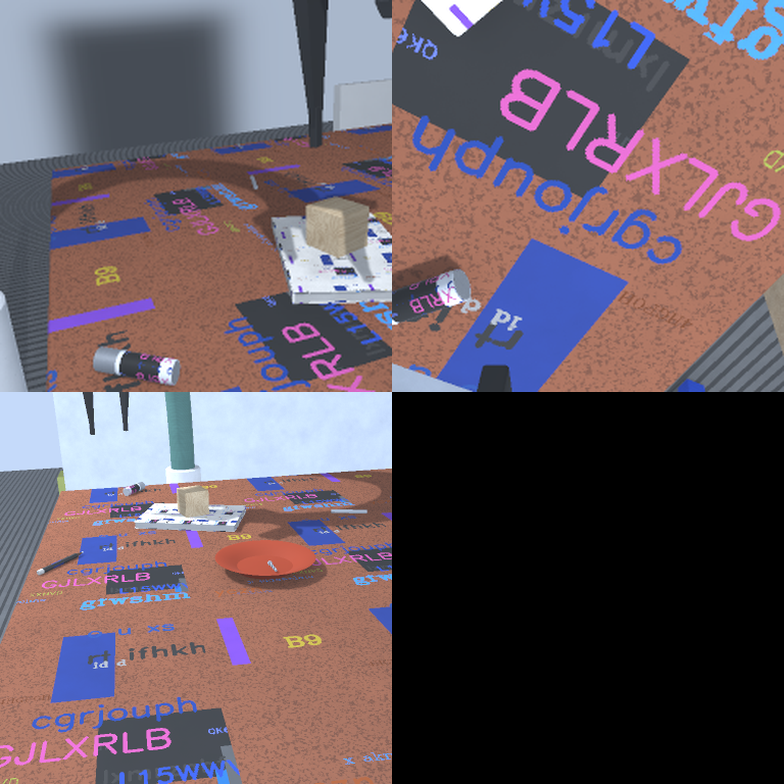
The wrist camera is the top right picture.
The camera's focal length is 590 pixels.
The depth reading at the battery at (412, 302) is 326mm.
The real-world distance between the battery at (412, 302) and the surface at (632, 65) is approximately 175mm.
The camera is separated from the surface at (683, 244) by 321mm.
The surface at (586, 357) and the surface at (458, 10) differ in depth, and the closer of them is the surface at (458, 10).
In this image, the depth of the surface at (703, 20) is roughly 251mm.
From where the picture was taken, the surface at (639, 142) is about 286mm away.
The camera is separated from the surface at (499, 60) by 264mm.
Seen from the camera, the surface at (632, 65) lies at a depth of 263mm.
